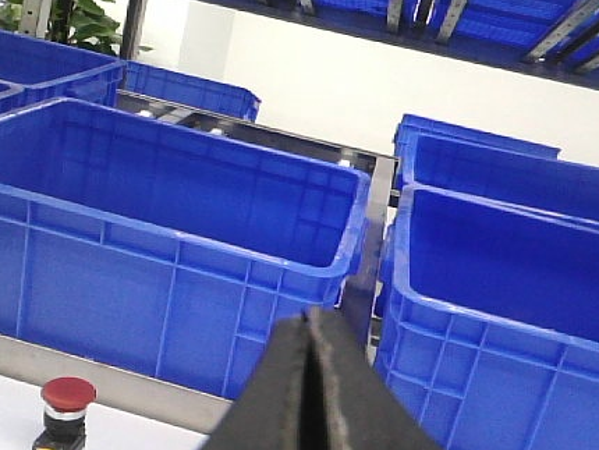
Of the surface at <20, 300> and the surface at <141, 126>, which one is farther from the camera? Reply in plain English.
I'd go with the surface at <141, 126>.

How far is the surface at <4, 53> beyond the surface at <415, 428> as seen from the camera? Give it in centimetres. Reply in plain English.
Approximately 114.8 cm.

Estimate the camera's range to the surface at <190, 351>. Give it in centimetres. Reply in plain English.
Maybe 63.3 cm.

the depth at the surface at <477, 417>? Give it in centimetres. Reply in plain English.
Around 60.3 cm.

